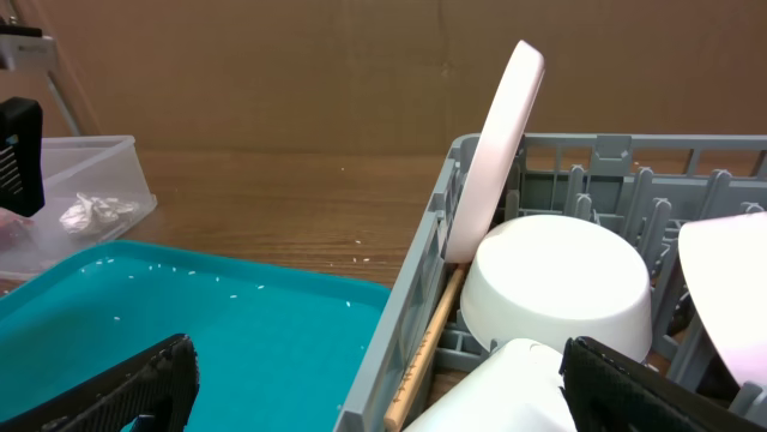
Operator: Is the fingertip distance to the wooden stick shorter than 170 mm?
Robot: Yes.
